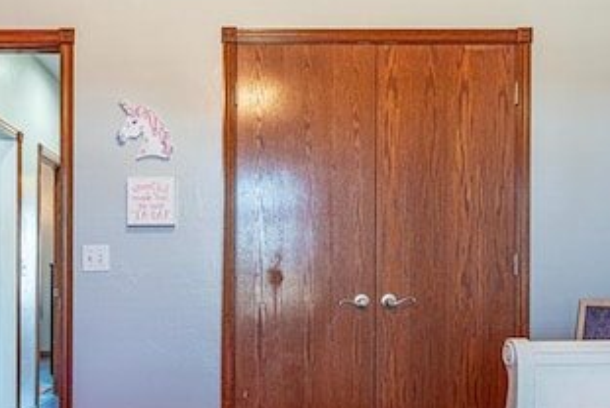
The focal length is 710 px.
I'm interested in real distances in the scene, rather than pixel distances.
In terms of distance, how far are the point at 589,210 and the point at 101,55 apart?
2.13 metres

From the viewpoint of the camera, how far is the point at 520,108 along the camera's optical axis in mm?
3147

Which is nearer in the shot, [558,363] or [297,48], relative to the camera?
[558,363]

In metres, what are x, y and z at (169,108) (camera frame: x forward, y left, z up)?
(2.91, 0.56, 0.39)

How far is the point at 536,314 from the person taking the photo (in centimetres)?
311

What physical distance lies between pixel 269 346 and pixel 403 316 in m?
0.56

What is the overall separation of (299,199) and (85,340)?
3.45ft

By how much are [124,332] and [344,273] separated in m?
0.94

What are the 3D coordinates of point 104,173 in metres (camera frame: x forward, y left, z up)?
(2.85, 0.82, 0.12)

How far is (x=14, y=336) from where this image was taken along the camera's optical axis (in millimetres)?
4428

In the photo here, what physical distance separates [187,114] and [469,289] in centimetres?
137

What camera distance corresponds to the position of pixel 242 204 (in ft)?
9.63

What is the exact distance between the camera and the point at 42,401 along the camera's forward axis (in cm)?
541

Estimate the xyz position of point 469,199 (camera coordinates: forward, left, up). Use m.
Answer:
(3.08, -0.66, 0.01)

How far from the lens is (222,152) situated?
2925mm

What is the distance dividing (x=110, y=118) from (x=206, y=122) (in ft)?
1.29

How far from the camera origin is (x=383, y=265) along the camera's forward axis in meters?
2.99

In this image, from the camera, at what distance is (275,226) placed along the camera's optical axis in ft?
9.67

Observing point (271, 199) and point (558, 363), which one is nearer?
point (558, 363)

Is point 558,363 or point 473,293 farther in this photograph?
point 473,293

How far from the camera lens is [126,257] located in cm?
284
